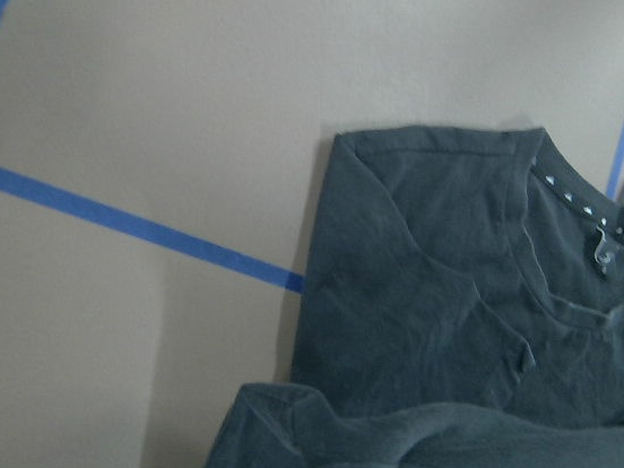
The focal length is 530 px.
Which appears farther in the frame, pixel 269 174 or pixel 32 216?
pixel 269 174

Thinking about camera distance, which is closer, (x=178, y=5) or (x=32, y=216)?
(x=32, y=216)

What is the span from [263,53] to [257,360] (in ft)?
0.539

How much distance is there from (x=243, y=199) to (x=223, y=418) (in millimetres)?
117

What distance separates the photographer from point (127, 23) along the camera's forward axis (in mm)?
254

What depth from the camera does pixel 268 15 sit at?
0.282 meters

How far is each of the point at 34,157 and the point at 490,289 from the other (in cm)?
27.0

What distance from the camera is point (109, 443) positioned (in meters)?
0.256

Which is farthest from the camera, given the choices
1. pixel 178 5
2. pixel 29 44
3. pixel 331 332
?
pixel 331 332

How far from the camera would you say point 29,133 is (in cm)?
23.9

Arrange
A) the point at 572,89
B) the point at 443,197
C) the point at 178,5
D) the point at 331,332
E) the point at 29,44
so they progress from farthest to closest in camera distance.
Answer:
the point at 572,89
the point at 443,197
the point at 331,332
the point at 178,5
the point at 29,44

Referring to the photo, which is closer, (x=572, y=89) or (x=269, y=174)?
(x=269, y=174)

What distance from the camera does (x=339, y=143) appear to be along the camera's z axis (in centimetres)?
29.1

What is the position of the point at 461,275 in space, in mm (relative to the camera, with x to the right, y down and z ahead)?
(94, 26, 328)

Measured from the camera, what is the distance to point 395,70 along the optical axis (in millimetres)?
314

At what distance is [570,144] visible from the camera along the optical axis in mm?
373

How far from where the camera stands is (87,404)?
0.252m

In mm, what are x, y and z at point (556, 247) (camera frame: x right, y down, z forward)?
(169, 9, 362)

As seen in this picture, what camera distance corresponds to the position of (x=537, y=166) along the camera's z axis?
35.7 centimetres

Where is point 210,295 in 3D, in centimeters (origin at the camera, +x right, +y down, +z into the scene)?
(-5.3, 3.2, 27.4)

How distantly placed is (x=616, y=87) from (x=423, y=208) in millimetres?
199

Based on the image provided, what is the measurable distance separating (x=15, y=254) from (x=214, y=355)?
0.346 feet

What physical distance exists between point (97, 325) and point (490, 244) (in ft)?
0.778
